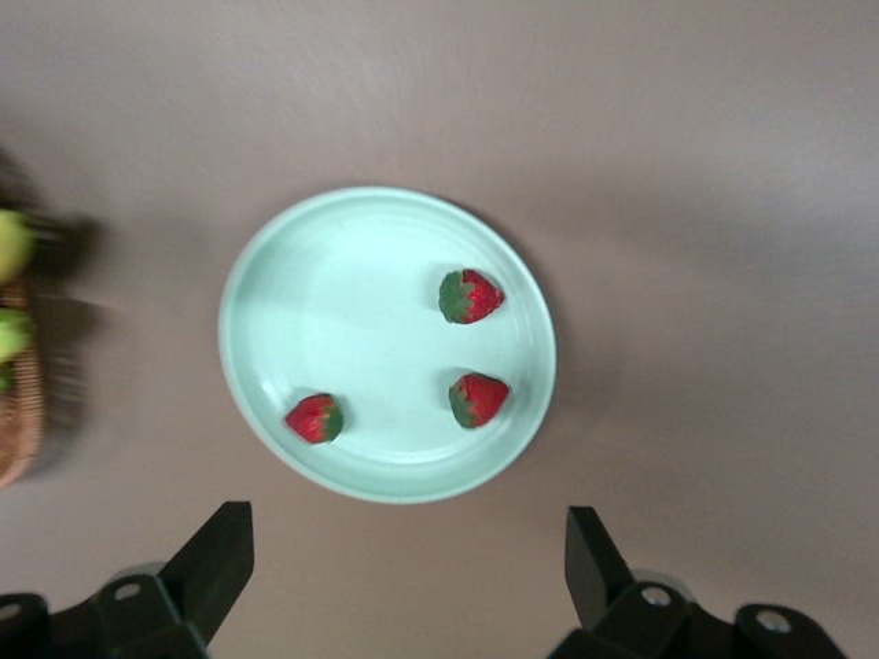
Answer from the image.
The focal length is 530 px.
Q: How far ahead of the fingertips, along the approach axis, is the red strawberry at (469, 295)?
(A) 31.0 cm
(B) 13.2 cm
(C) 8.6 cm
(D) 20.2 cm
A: B
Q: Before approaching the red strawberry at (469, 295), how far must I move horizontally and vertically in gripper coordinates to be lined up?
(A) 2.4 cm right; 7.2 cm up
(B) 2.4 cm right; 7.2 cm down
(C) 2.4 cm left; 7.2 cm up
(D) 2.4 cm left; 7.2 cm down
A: A
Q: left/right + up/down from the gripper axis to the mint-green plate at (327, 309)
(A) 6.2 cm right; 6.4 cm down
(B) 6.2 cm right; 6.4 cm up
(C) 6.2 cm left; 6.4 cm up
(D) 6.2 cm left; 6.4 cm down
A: C
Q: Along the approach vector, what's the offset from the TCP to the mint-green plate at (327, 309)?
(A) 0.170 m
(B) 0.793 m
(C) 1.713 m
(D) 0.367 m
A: A
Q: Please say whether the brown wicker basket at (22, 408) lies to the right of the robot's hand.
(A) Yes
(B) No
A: B
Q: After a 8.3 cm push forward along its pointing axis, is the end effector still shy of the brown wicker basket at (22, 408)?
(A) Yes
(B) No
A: A
